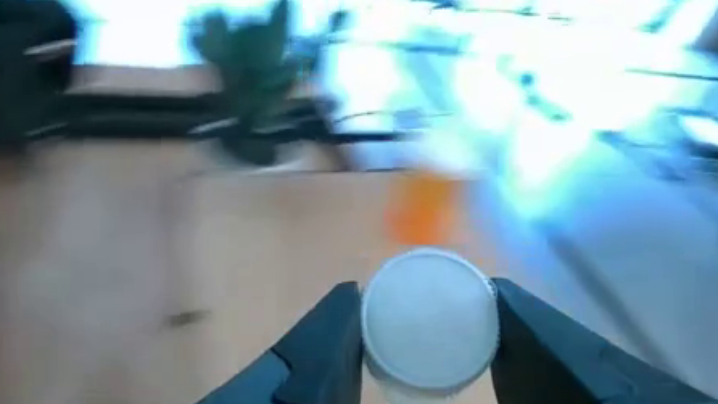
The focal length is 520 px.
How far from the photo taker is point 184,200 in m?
0.547

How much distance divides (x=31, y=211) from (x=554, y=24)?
324.8cm

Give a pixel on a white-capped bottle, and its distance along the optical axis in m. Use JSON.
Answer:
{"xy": [427, 324], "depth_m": 0.093}

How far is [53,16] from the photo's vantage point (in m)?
0.587

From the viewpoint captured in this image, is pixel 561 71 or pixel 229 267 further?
pixel 561 71

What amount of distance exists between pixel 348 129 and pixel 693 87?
10.700 ft

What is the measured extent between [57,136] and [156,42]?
0.867ft

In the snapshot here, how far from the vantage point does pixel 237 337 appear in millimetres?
431

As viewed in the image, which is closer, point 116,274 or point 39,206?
point 116,274

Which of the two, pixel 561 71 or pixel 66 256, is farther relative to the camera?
pixel 561 71

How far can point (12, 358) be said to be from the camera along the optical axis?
0.374m

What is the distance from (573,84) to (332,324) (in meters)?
3.565

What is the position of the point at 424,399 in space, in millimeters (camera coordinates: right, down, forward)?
(12, 36, 93)

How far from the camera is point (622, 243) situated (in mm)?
2244

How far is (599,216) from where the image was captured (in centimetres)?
236.2

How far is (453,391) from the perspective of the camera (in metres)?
0.090

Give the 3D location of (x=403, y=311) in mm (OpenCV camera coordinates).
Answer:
(8, 20, 95)

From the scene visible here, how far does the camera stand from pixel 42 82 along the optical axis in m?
0.566
